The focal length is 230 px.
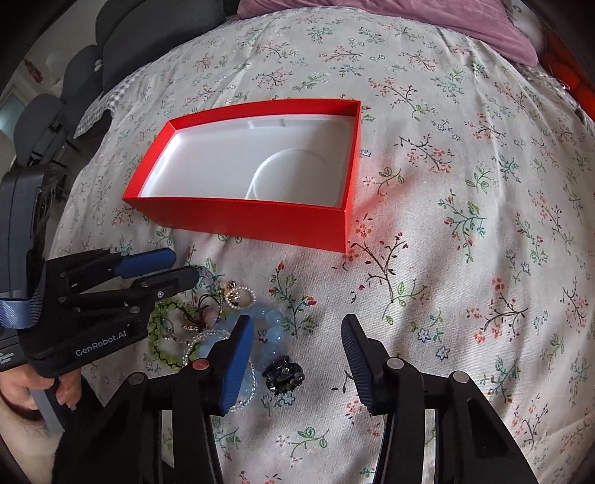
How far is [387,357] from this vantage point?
3.16 inches

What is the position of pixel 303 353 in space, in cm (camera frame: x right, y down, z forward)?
(0.3, 5.9, 13.9)

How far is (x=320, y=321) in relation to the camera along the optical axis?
144 mm

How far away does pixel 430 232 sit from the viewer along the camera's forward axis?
5.68 inches

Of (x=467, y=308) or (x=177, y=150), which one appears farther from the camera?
(x=177, y=150)

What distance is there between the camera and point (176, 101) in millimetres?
266

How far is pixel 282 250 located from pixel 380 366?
11.0 cm

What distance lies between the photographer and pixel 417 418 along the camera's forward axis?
0.049 m

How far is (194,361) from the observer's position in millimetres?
76

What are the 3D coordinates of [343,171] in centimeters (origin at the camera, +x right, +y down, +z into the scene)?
(2.7, -5.4, 12.8)

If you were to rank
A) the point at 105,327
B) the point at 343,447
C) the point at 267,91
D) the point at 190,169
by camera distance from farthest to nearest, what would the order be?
1. the point at 267,91
2. the point at 190,169
3. the point at 343,447
4. the point at 105,327

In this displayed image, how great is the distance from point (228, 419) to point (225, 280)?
107 millimetres

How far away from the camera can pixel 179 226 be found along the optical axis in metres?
0.184

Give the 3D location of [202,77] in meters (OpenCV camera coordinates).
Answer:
(-0.168, -0.323, 0.277)

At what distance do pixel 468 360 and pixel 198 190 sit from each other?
226 millimetres

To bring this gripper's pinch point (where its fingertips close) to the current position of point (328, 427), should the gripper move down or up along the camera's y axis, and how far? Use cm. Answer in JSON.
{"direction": "down", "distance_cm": 6.9}

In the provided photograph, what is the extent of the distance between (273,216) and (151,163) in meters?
0.142

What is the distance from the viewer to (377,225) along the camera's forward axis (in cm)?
15.3

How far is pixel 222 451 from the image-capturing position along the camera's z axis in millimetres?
122

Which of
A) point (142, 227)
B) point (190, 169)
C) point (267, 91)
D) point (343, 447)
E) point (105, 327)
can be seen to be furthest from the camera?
point (267, 91)

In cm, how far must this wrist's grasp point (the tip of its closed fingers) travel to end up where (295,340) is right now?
2.1

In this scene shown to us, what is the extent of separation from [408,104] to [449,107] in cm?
5.3

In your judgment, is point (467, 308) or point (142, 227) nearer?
point (467, 308)

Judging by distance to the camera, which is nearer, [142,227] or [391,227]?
[391,227]

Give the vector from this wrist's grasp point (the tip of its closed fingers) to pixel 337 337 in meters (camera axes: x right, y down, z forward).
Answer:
(0.023, 0.011, 0.009)

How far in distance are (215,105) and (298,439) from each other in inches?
14.13

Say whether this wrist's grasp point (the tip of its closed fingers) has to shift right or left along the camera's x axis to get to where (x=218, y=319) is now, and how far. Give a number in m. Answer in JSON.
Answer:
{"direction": "left", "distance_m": 0.061}
